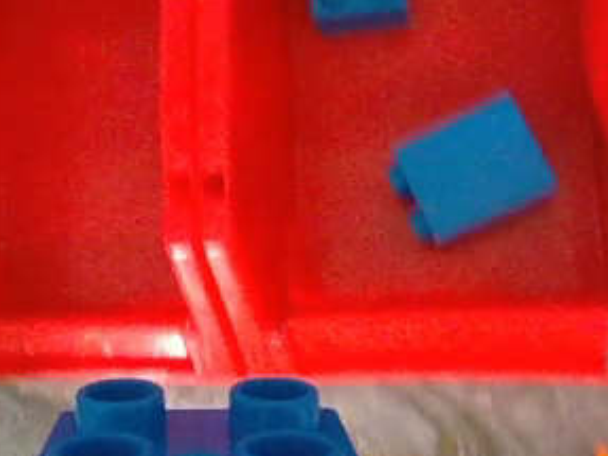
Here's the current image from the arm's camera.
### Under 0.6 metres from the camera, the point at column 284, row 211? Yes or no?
Yes

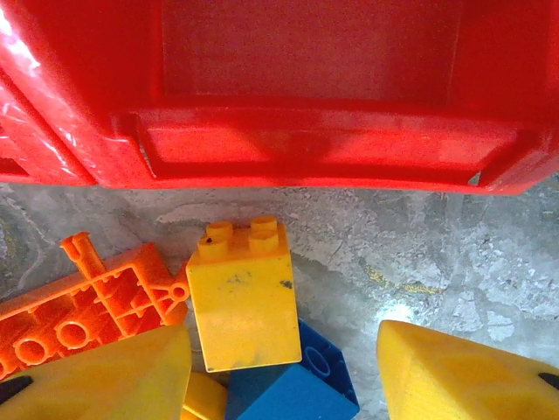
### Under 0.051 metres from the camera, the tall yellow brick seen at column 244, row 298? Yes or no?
No

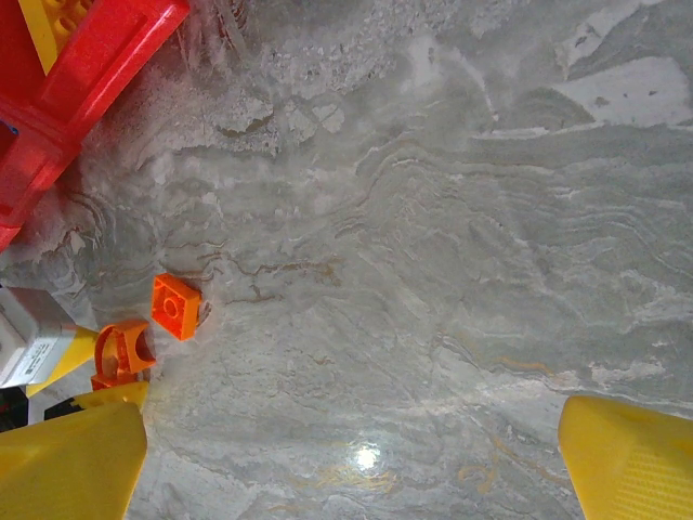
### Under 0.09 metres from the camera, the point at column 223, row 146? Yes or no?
No

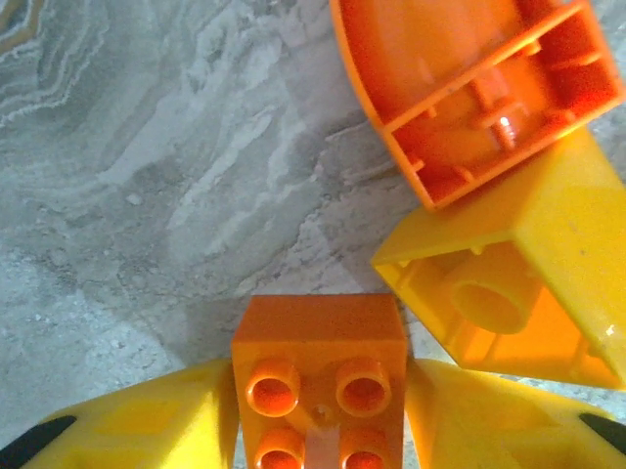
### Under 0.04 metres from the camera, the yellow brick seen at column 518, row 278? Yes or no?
No

